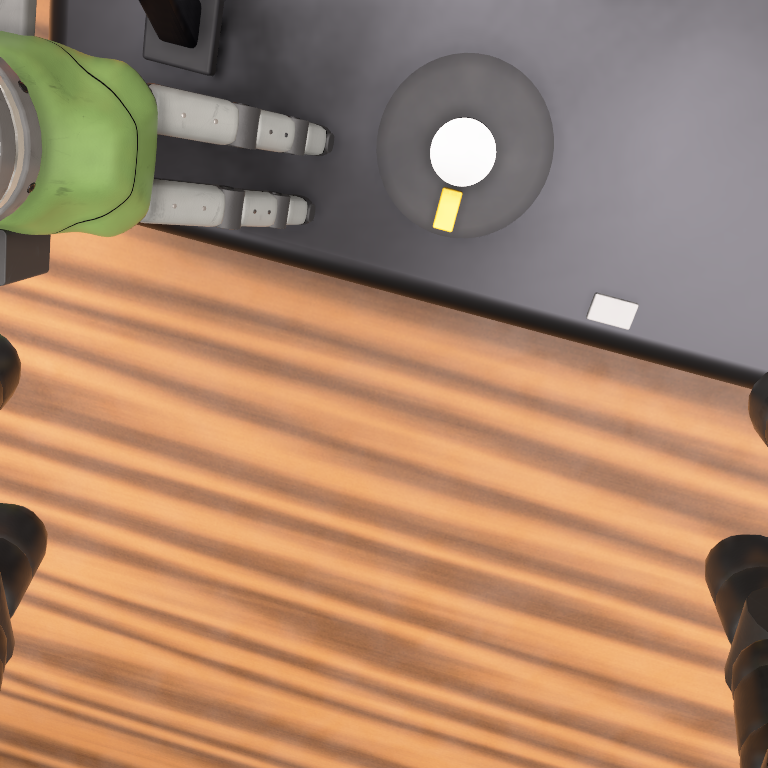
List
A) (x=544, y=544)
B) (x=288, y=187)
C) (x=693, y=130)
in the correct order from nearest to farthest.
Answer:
1. (x=693, y=130)
2. (x=288, y=187)
3. (x=544, y=544)

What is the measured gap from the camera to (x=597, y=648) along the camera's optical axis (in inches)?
23.42

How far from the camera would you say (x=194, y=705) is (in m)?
0.684

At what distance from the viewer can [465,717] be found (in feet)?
2.115

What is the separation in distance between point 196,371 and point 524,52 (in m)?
0.330

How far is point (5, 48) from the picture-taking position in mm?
225

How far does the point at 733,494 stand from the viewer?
0.523 m

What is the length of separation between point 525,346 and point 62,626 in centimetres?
50.7

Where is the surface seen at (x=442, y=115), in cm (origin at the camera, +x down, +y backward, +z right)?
(-12.5, -32.6, 2.7)

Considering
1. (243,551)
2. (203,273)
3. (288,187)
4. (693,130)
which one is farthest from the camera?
(243,551)

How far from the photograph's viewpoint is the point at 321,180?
0.374 metres

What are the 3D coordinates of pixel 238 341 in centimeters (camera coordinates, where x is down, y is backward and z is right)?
(-3.2, -52.7, -10.9)

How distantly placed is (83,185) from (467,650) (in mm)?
509

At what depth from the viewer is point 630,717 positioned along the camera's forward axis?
0.620 meters

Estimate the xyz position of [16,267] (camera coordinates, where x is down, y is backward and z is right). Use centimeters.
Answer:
(-4.4, -26.4, -13.8)

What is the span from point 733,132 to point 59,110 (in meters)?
0.298

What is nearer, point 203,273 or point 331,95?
point 331,95

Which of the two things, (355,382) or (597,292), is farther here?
(355,382)

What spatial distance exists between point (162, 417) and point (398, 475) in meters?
0.194

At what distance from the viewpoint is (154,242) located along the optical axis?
0.505 m

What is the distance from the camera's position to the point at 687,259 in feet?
1.199

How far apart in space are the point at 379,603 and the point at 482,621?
0.292ft
